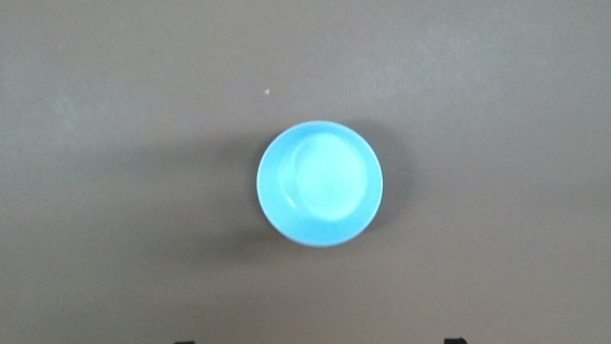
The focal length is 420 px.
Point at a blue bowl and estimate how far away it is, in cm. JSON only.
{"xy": [318, 172], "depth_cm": 44.5}
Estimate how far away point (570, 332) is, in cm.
47.4
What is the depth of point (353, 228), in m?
0.419
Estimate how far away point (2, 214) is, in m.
0.458
